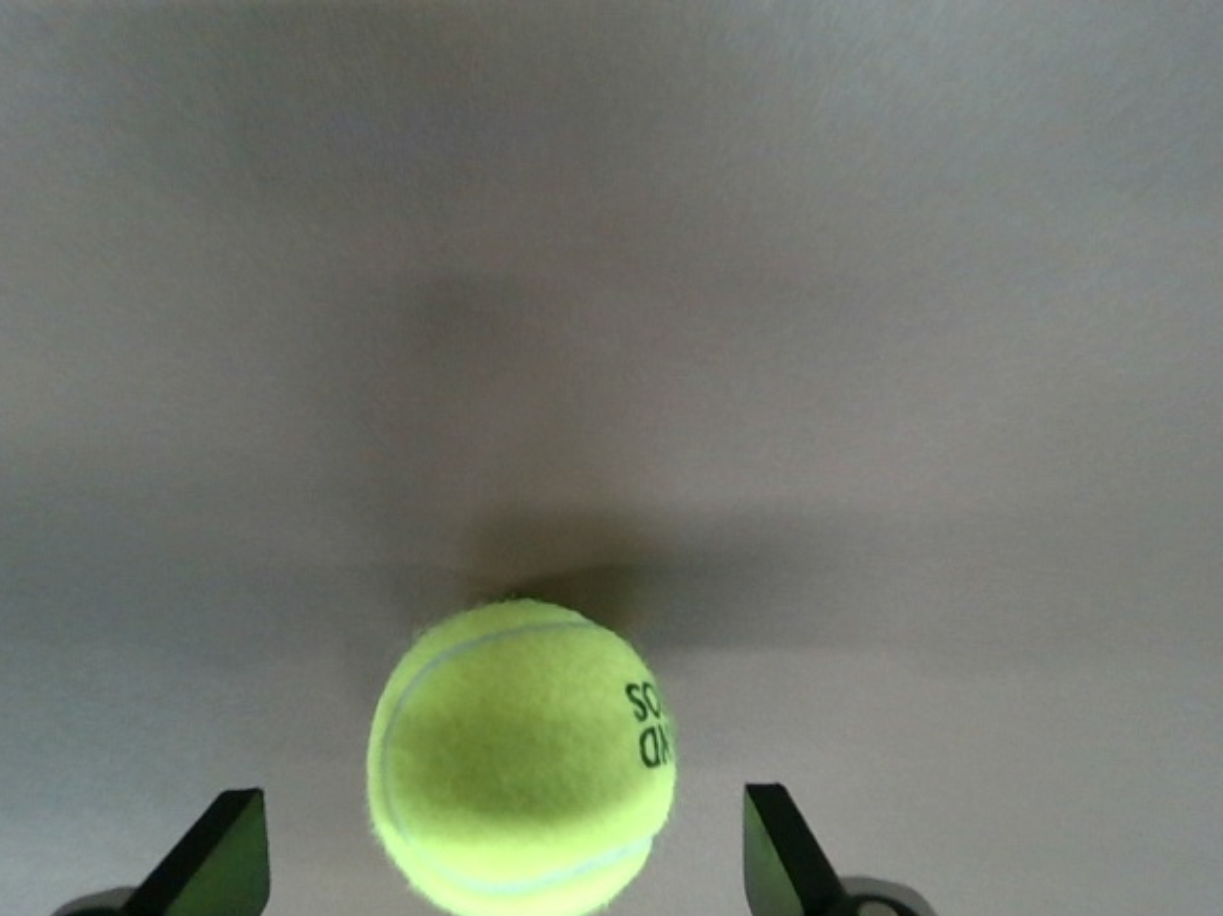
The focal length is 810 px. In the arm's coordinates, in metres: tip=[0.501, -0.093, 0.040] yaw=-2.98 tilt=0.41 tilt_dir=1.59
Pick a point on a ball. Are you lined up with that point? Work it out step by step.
Ball: pixel (523, 764)
Where the gripper would land: (506, 799)
Error right in the picture ≈ 0.005 m
Error up in the picture ≈ 0.016 m
Picture right, in the arm's axes = (cos(yaw), sin(yaw)) = (cos(-2.98), sin(-2.98)) = (-0.987, -0.161)
Picture up, in the arm's axes = (-sin(yaw), cos(yaw)) = (0.161, -0.987)
Move = error right * picture right + error up * picture up = 0.005 * (-0.987, -0.161) + 0.016 * (0.161, -0.987) = (-0.002, -0.017) m
Target = tip + move = (0.501, -0.093) + (-0.002, -0.017) = (0.499, -0.110) m
Length of the move = sqrt((-0.002)^2 + (-0.017)^2) = 0.017 m
Lined up (within 0.02 m)? 0.017 < 0.02, so yes
